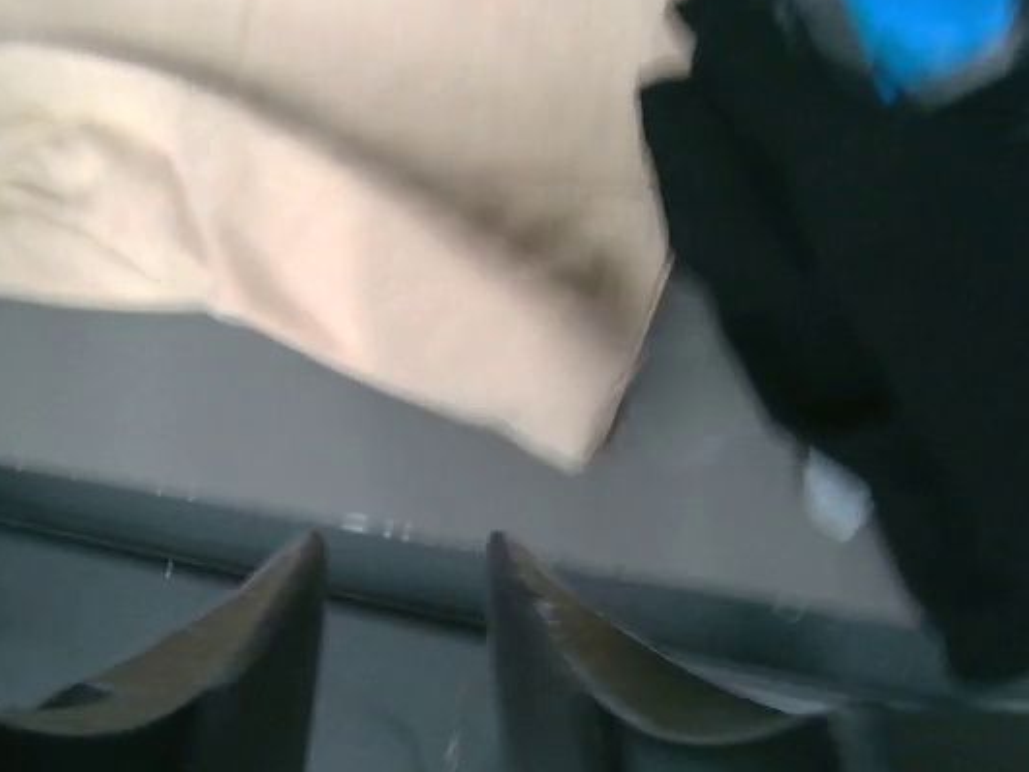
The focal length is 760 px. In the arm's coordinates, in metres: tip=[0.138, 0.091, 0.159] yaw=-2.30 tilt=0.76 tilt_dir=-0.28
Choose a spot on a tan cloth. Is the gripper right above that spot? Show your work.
Tan cloth: pixel (43, 173)
Where the gripper would land: (552, 430)
Gap right in the image ≈ -0.246 m
Gap up in the image ≈ 0.101 m
Image right, in the arm's axes = (cos(yaw), sin(yaw)) = (cos(-2.30), sin(-2.30)) = (-0.666, -0.746)
Image up, in the arm's axes = (-sin(yaw), cos(yaw)) = (0.746, -0.666)
Move = gap right * image right + gap up * image up = -0.246 * (-0.666, -0.746) + 0.101 * (0.746, -0.666) = (0.239, 0.116) m
New position = tip + move = (0.138, 0.091) + (0.239, 0.116) = (0.377, 0.207) m
Length of the move = sqrt(0.239^2 + 0.116^2) = 0.266 m
Lined up (within 0.02 m)? 0.266 >= 0.02, so no
